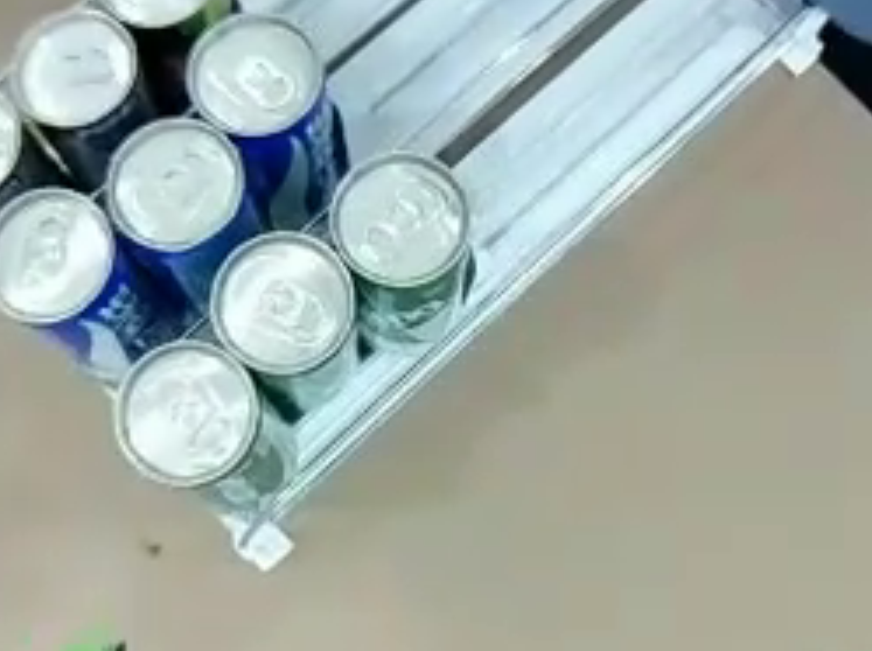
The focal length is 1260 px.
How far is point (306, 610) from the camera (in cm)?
56.5
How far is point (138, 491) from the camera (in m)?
0.575
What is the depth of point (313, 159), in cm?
51.4
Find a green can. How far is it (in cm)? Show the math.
Position in the image: (400, 229)
Endpoints: (341, 252), (471, 252)
Span in the image = 471 - 341 = 130 px
Real span ≈ 4.7 cm
Depth = focal length · real span / span in the image = 1260 · 4.7 / 130 = 45.6 cm
